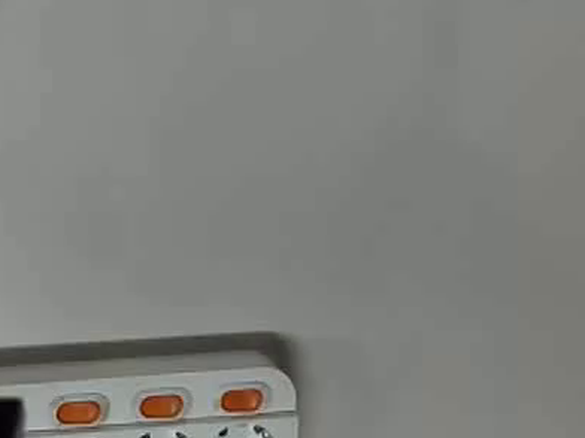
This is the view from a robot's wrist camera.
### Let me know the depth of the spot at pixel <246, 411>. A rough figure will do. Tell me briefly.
It's 22 inches away.

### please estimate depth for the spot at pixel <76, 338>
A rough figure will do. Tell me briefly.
It's 22 inches away.

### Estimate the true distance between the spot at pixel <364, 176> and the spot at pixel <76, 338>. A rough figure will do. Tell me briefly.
I get 7 inches.

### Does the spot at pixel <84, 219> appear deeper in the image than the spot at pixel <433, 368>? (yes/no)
no

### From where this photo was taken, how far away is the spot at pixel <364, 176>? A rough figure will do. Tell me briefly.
I'd estimate 23 inches.

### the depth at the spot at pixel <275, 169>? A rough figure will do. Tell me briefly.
23 inches, roughly.

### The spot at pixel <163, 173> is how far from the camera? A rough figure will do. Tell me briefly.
It's roughly 22 inches from the lens.

